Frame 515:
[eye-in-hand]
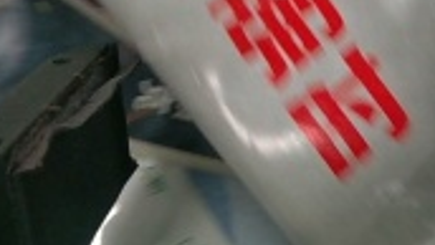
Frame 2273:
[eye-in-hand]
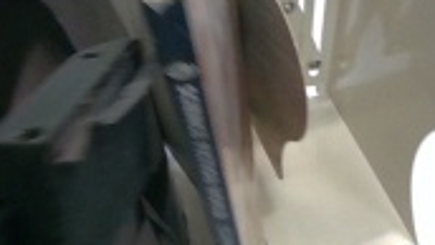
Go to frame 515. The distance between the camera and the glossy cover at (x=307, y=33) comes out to 89 millimeters.
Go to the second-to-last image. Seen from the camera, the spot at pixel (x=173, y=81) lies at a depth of 85 millimeters.
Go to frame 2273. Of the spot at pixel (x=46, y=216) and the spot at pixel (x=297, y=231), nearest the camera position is the spot at pixel (x=46, y=216).
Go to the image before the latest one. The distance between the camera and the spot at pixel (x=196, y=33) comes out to 87 millimeters.
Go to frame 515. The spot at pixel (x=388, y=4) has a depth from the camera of 86 millimeters.
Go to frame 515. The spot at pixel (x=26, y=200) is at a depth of 71 millimeters.
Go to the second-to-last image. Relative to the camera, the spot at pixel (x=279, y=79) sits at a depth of 89 millimeters.
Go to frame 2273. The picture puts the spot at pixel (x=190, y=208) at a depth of 356 millimeters.
